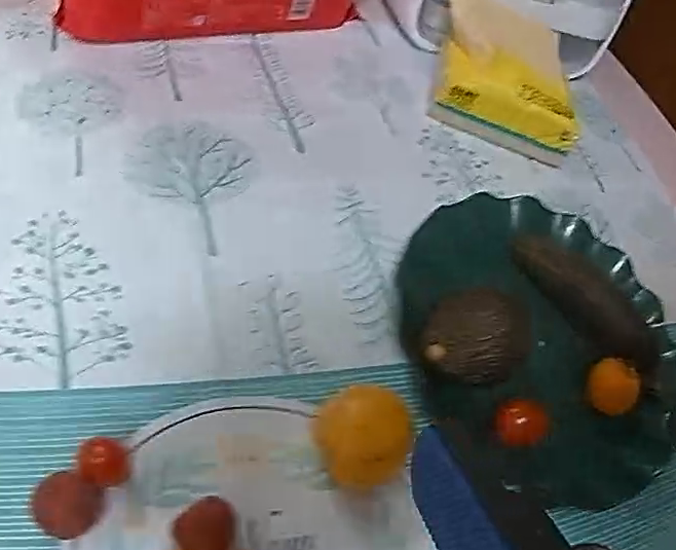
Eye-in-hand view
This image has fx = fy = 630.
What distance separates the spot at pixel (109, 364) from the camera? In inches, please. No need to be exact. approx. 13 in
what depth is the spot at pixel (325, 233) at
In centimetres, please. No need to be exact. approx. 43 cm
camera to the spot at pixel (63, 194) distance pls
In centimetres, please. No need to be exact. approx. 39 cm
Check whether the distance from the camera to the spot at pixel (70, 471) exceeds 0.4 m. nope
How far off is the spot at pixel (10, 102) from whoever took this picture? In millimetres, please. approx. 423 mm
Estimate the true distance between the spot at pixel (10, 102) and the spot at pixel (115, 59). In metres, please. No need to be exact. approx. 0.10 m
